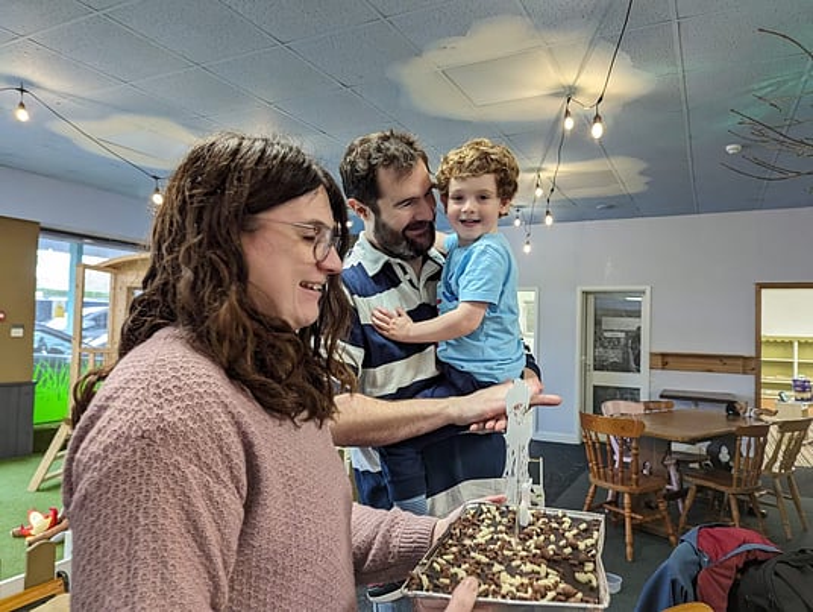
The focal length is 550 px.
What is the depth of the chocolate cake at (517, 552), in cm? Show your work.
Edges: (406, 581), (609, 598)
Physical span ≈ 31.5 cm
Span in pixels = √((609 - 406)² + (598 - 581)²) = 204 px
Depth = focal length × physical span / span in pixels = 550 × 31.5 / 204 = 84.9 cm
